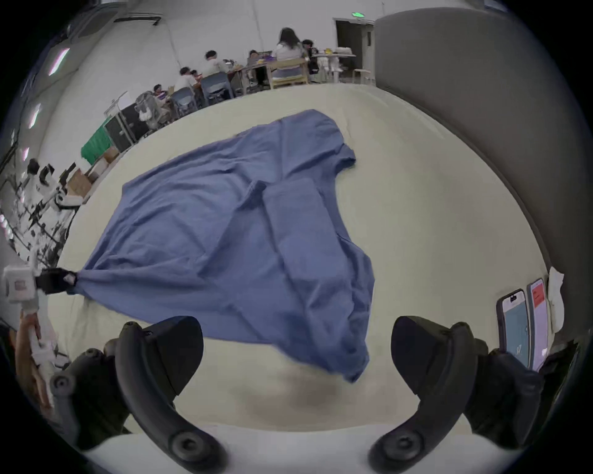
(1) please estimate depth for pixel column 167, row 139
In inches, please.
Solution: 24.9 inches
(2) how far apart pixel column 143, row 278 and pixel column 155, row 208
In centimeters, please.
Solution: 16.8 centimeters
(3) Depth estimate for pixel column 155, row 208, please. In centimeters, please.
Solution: 28.1 centimeters
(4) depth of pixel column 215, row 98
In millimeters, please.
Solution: 2134 millimeters
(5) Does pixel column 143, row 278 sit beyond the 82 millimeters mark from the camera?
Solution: yes
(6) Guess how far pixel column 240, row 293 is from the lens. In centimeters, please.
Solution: 18.3 centimeters
